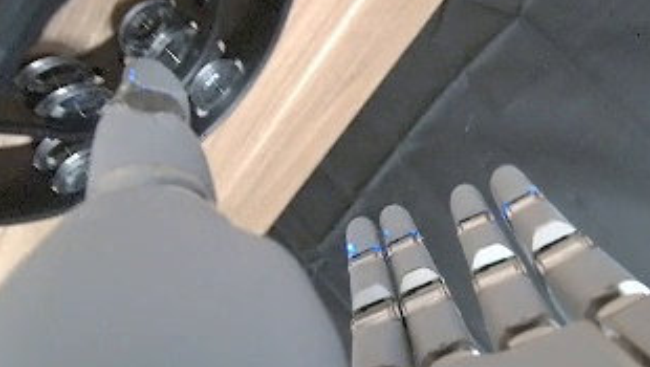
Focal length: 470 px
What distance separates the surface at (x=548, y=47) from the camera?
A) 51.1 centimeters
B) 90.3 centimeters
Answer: A) 51.1 centimeters
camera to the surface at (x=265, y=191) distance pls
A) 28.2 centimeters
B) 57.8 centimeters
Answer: B) 57.8 centimeters
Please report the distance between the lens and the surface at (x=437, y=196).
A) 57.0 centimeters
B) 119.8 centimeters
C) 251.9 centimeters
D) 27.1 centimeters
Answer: A) 57.0 centimeters
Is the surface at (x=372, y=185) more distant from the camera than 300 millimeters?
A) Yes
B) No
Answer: A) Yes
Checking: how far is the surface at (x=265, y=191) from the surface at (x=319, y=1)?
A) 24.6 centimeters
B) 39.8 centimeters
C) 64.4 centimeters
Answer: A) 24.6 centimeters
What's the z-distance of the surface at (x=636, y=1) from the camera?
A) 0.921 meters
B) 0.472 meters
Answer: B) 0.472 meters
